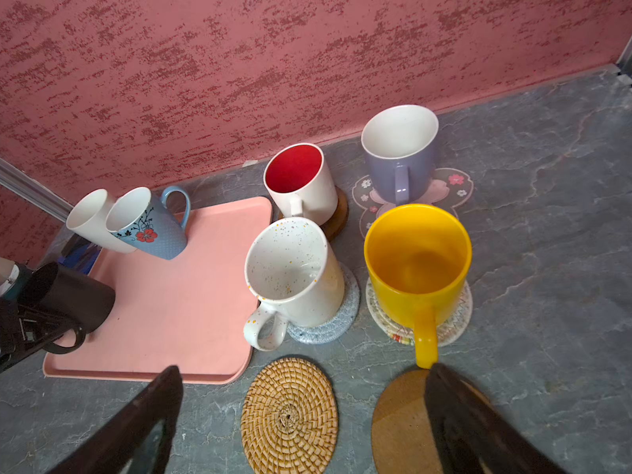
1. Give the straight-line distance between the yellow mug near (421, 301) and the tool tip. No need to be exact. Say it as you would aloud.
one hundred forty-one millimetres
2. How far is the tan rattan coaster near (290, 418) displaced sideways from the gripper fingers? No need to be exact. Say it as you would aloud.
eight millimetres to the left
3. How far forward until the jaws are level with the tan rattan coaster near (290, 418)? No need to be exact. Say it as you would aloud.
one hundred one millimetres
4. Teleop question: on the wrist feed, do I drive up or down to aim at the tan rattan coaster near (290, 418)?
down
